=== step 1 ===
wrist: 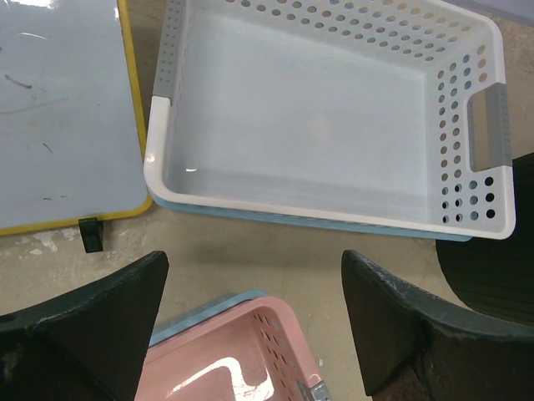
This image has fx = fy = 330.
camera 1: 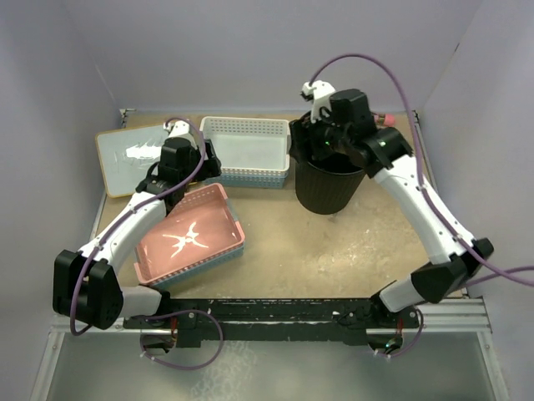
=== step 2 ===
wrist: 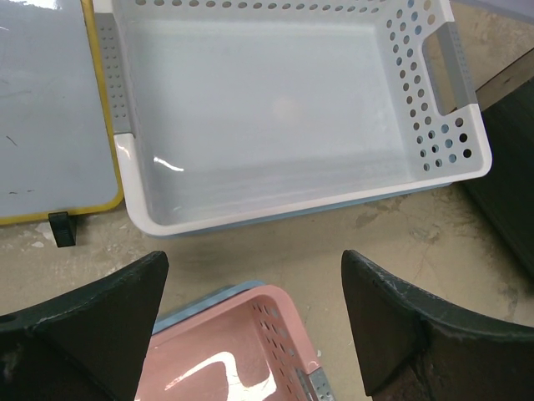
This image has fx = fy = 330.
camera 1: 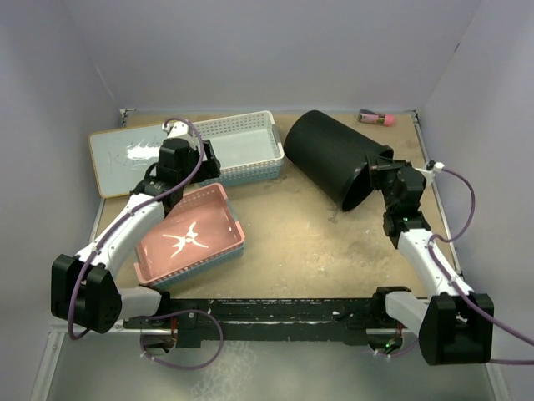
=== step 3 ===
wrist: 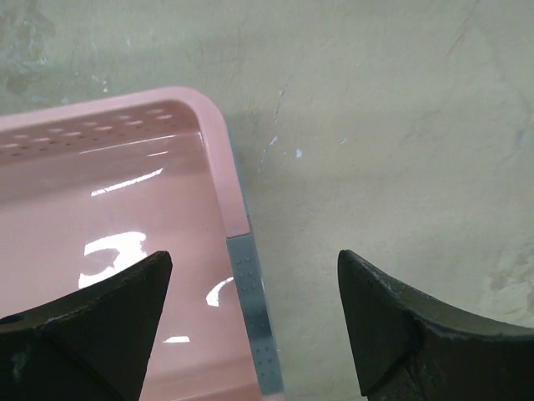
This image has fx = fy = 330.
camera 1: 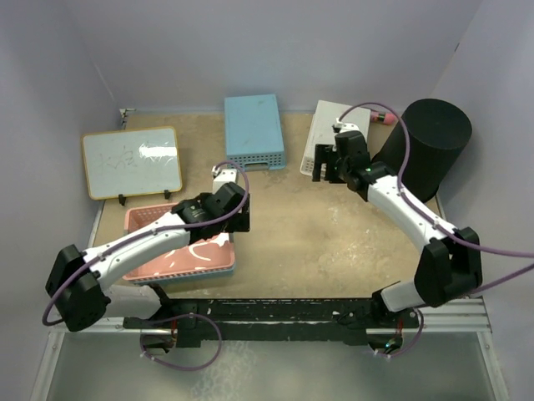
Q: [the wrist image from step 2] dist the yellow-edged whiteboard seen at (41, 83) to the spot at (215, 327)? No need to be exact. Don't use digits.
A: twenty-six centimetres
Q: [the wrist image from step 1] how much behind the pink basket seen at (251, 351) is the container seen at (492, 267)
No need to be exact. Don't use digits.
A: five centimetres
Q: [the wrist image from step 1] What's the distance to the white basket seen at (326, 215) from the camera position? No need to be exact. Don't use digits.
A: twenty-two centimetres
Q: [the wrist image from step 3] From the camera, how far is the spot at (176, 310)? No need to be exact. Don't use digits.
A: twenty-seven centimetres
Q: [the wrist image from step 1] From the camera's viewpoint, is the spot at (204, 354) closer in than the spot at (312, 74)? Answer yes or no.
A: yes
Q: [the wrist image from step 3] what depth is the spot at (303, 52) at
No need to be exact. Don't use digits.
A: twenty-four centimetres
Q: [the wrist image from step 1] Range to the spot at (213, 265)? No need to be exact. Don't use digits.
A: thirty-one centimetres
